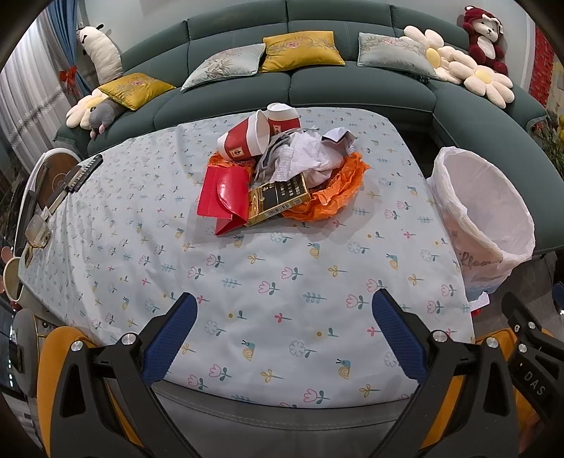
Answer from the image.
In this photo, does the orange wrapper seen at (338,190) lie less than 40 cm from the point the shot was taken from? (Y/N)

Y

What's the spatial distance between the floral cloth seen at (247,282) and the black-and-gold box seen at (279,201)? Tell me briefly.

Roughly 10.7 cm in a straight line.

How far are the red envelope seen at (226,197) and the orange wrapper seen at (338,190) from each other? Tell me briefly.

roughly 14.7 cm

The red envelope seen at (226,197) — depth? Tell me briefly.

Maybe 26.6 cm.

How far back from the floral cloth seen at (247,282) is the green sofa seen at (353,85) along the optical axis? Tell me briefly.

Looks like 50.2 cm.

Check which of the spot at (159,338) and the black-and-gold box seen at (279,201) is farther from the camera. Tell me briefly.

I think the black-and-gold box seen at (279,201).

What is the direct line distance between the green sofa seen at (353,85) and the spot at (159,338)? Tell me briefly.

It's about 100.5 cm.

